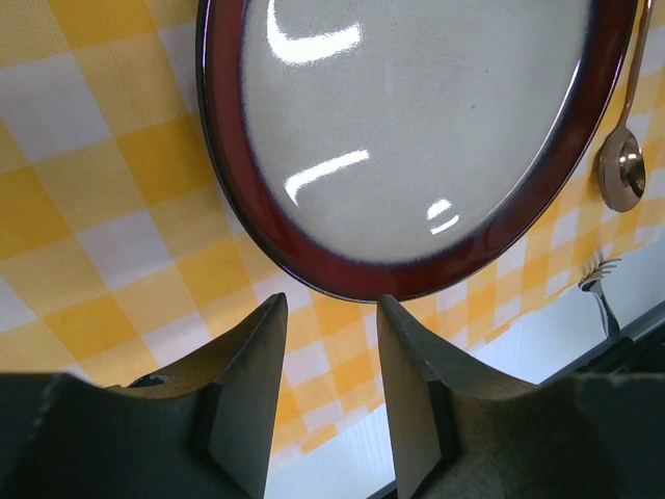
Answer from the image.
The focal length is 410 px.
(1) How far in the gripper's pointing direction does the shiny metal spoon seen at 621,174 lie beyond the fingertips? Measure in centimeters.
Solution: Approx. 12.4 cm.
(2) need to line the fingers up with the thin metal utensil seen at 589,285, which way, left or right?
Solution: I'm going with right.
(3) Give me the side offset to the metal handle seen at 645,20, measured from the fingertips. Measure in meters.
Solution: About 0.168 m to the right.
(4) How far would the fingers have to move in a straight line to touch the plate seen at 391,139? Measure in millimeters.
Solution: 74 mm.
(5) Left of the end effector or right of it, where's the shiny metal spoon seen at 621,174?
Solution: Confirmed: right.
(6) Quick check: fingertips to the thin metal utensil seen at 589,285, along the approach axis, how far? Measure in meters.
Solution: 0.113 m along the approach axis.
